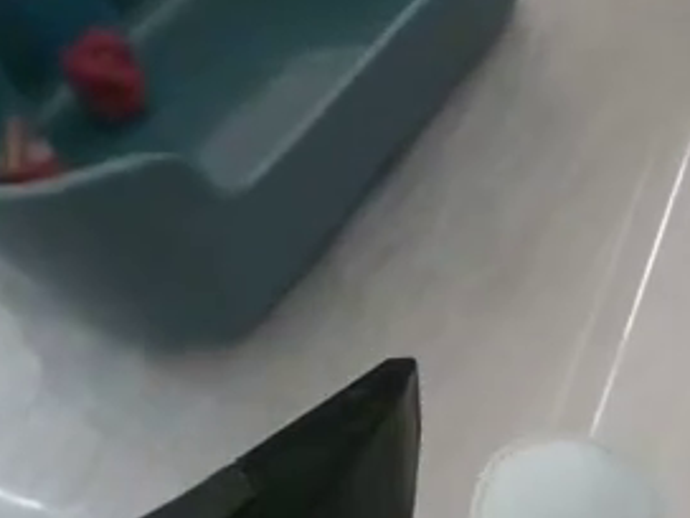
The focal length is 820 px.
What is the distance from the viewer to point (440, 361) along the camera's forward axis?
201mm

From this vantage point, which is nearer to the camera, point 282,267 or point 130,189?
point 130,189

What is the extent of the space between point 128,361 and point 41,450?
2.8 cm

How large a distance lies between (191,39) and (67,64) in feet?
0.156

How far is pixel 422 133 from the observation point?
248 millimetres

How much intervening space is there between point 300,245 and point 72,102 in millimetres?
115

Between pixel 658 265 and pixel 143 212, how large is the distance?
12.3 centimetres

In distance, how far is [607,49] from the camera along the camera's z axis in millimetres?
252

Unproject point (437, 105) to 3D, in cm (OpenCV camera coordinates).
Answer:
(2.8, -4.6, 24.4)

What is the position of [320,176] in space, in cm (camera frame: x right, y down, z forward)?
(-0.5, -2.0, 20.2)

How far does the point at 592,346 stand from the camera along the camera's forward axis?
0.193 meters

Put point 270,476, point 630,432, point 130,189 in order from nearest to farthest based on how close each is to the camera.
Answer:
point 270,476
point 130,189
point 630,432

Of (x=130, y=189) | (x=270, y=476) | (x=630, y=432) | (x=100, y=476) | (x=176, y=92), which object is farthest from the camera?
(x=176, y=92)

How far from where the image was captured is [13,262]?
0.606 feet

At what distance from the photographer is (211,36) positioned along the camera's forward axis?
291mm

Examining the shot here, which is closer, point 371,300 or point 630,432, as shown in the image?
point 630,432

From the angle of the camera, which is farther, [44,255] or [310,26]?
[310,26]

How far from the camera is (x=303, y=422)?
0.088 meters

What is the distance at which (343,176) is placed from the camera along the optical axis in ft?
0.699

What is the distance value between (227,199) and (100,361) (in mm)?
74

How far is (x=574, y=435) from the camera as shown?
0.595 feet

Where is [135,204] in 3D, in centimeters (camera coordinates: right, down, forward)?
(-3.7, -1.0, 16.2)
